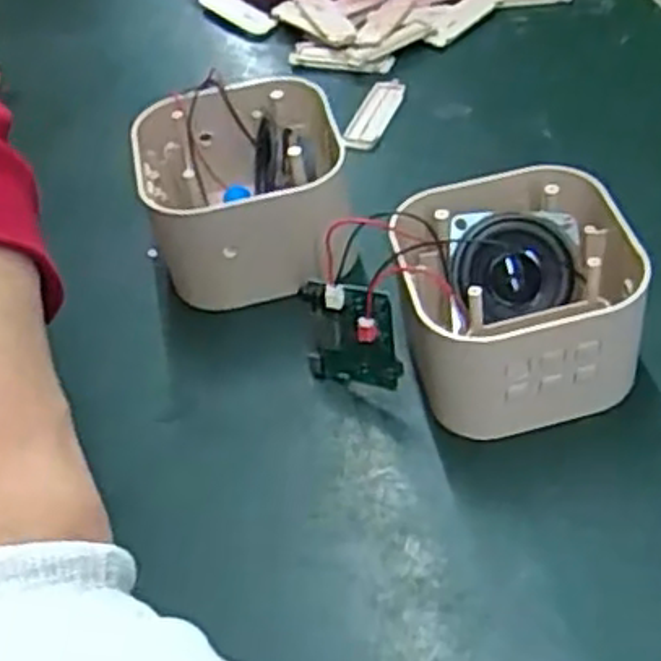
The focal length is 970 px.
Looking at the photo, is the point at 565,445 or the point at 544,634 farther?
the point at 565,445

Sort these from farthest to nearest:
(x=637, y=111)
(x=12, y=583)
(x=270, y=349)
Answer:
1. (x=637, y=111)
2. (x=270, y=349)
3. (x=12, y=583)

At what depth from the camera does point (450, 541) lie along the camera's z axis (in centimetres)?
34.2

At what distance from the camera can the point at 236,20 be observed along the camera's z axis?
623mm

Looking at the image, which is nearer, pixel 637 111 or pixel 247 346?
pixel 247 346

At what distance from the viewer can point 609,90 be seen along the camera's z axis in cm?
51.7

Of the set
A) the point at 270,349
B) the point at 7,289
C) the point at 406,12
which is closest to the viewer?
the point at 7,289

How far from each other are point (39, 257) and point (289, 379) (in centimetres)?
14.7

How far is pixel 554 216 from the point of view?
37.6cm

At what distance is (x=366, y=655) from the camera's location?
0.319 meters

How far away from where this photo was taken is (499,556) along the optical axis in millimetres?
335

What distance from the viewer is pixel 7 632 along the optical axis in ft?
0.677

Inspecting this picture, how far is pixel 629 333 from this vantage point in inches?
13.62

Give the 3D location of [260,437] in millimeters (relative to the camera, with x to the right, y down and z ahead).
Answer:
(-27, 43, 391)

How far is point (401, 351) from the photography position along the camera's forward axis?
375 millimetres

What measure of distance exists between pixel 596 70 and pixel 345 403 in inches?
10.29

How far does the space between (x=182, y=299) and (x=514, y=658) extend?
22.0 cm

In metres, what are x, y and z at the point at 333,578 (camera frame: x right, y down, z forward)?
(0.001, 0.088, 0.341)

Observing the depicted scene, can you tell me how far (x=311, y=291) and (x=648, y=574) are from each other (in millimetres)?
168

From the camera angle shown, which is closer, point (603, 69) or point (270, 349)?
point (270, 349)

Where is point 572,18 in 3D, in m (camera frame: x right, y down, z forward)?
(0.144, -0.185, 0.565)

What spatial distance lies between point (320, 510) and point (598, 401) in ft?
0.374

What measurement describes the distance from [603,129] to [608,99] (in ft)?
0.071
